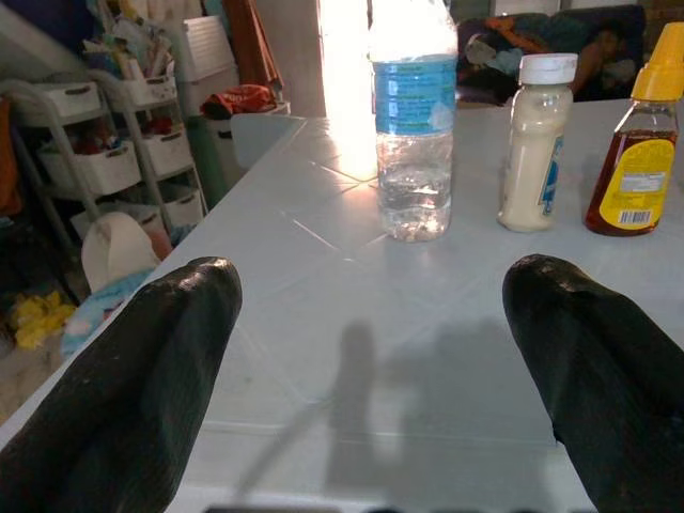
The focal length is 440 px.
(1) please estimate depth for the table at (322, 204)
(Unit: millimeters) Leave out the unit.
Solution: 468
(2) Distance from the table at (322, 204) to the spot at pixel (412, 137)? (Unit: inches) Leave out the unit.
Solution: 6.5
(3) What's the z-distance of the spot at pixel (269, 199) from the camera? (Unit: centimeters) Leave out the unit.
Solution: 49.5
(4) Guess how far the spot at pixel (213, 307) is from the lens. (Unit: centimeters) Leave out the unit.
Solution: 8.7
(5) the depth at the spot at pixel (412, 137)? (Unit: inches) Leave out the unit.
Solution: 12.8
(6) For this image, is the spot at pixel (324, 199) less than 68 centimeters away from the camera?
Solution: Yes
